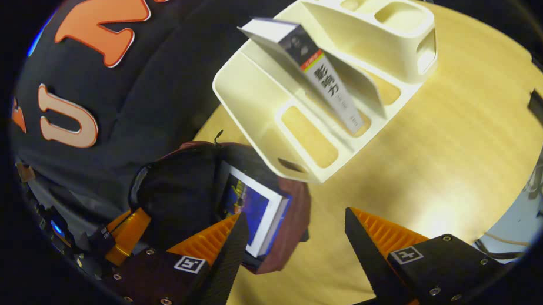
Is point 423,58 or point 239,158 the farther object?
point 239,158

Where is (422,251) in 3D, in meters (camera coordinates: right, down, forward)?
(0.072, 0.059, 0.058)

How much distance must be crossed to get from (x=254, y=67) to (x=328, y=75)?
0.189m

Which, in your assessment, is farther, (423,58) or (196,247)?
(423,58)

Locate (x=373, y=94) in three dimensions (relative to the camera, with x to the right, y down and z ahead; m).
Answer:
(0.134, -0.085, 0.210)

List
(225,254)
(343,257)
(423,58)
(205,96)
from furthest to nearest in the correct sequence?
(205,96)
(343,257)
(423,58)
(225,254)

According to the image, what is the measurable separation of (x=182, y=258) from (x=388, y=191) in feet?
0.969

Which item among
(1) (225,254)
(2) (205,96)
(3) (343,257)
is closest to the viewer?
(1) (225,254)

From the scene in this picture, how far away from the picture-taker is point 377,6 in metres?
0.166

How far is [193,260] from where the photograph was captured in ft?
0.245

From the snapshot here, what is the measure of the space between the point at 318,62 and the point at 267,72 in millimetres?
205

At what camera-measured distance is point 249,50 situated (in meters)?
0.283

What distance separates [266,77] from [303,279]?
0.494m

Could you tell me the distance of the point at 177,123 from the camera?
1.876 feet

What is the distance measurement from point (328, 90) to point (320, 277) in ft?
1.289

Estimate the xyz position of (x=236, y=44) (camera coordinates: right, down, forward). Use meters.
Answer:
(-0.105, -0.340, 0.443)

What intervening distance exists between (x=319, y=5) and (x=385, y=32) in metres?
0.133

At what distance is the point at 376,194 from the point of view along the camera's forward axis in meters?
0.269

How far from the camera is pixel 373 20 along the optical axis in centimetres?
16.5

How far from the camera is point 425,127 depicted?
0.747 feet

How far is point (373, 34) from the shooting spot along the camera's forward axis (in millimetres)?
192

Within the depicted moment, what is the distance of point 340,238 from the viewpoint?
29.7 centimetres

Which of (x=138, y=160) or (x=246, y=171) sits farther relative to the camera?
(x=138, y=160)
